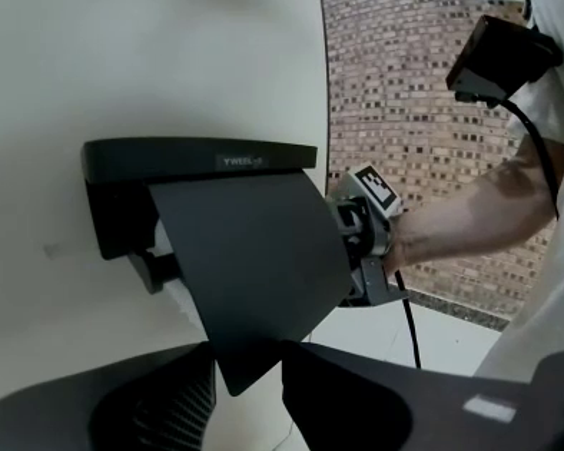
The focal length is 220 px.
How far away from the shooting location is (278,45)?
270mm

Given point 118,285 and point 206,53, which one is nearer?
point 118,285

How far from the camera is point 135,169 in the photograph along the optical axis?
0.304ft

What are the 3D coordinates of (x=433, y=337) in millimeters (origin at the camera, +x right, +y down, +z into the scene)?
(984, 685, 1169)

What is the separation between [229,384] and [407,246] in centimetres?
27.2

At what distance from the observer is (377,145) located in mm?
1656

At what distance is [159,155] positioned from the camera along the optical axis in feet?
0.328

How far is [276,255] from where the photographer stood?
116 millimetres

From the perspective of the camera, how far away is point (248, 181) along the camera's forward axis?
0.414ft

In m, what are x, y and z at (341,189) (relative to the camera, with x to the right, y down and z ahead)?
(0.069, -0.041, 0.249)

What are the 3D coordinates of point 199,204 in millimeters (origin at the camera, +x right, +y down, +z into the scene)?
(-41, -11, 104)

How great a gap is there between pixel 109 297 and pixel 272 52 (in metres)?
0.370

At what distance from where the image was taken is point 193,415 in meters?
0.062

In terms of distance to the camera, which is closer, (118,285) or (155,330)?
(118,285)

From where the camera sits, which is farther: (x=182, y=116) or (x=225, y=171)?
(x=182, y=116)

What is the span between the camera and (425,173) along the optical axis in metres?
1.448

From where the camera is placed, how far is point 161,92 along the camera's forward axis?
0.541 feet

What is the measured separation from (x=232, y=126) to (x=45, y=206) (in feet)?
0.680

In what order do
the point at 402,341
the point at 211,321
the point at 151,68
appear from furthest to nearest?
the point at 402,341 → the point at 151,68 → the point at 211,321

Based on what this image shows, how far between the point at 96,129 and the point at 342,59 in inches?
88.09

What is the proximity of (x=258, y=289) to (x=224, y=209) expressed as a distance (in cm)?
4.5

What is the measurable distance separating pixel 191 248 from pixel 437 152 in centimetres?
177.8

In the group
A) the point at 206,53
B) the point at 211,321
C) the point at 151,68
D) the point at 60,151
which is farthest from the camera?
the point at 206,53
